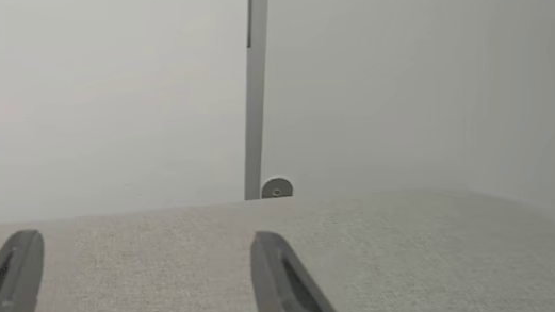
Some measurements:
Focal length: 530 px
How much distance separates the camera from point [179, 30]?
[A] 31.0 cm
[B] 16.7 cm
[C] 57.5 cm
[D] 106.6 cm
[C]
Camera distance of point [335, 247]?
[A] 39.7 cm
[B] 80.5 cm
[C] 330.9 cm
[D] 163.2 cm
[A]
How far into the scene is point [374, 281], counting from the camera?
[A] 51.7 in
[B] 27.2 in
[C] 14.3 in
[C]
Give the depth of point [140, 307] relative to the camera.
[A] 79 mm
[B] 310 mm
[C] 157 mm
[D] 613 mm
[B]
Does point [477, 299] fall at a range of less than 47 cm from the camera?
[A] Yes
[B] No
[A]
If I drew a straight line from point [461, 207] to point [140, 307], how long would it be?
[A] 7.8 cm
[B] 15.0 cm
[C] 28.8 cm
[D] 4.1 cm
[C]
